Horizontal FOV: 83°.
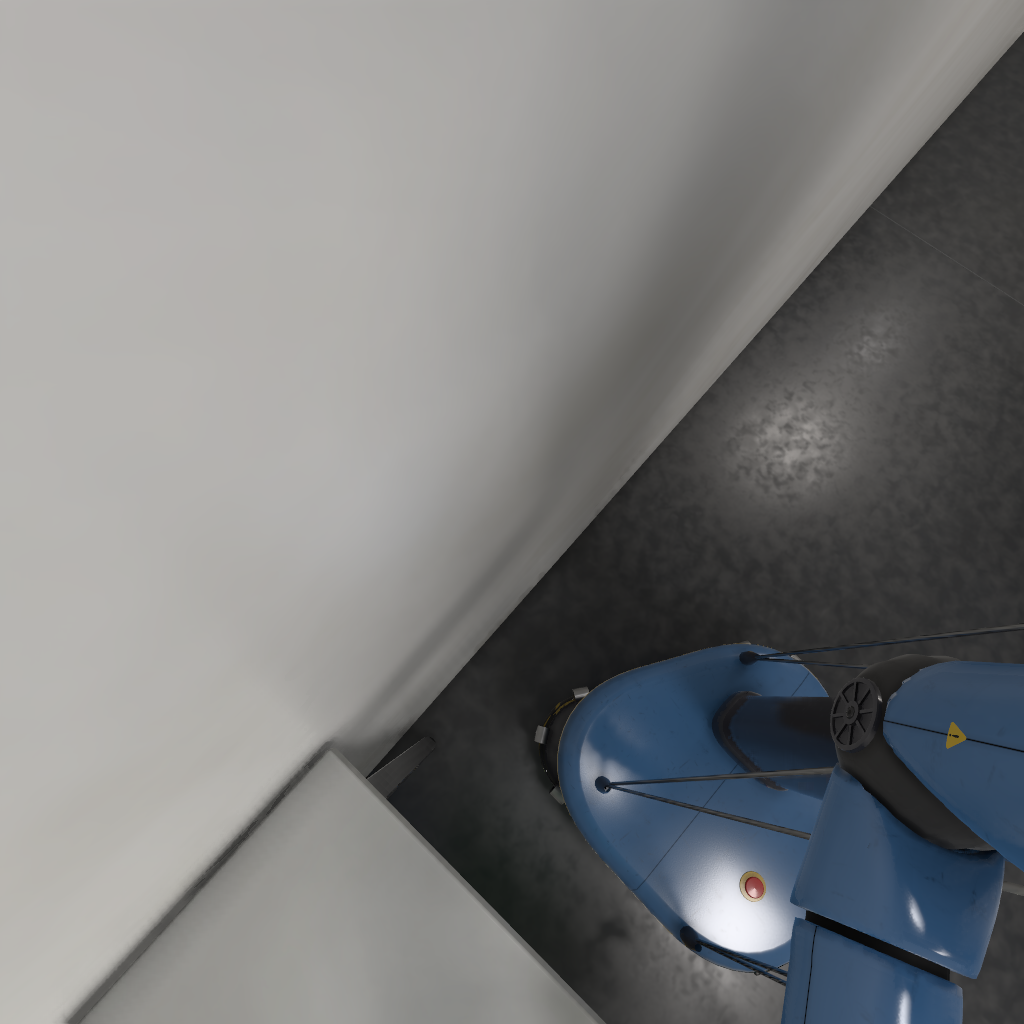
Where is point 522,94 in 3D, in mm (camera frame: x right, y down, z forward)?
(2, -97, 133)

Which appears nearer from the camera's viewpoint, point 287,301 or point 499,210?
point 287,301

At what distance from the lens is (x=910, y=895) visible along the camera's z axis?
0.898 ft

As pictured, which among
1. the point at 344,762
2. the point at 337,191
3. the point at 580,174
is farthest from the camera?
the point at 344,762

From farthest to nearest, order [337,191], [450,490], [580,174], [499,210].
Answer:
[450,490] → [580,174] → [499,210] → [337,191]

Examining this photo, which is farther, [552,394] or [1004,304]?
[1004,304]

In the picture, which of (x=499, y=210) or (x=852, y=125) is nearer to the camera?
(x=499, y=210)

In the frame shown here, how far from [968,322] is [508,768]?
6.108ft

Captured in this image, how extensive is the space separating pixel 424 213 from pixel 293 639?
201 millimetres

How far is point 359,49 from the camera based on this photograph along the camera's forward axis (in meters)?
0.09

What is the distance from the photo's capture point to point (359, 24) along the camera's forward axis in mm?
91

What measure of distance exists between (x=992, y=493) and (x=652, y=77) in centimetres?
189.4

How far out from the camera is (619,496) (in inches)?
60.23

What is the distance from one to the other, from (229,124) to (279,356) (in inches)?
1.95

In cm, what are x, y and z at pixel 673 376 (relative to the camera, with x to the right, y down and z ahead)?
(21.1, -17.7, 75.2)

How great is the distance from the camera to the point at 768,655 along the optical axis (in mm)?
1047

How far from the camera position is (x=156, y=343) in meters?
0.10

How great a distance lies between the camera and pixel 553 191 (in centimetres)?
17.5

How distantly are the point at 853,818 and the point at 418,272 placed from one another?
33.3cm

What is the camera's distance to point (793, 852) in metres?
1.05

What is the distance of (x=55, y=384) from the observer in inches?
3.60

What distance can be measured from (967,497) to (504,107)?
6.240 ft

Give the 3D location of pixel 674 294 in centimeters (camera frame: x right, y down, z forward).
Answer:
(11.7, -15.7, 41.4)
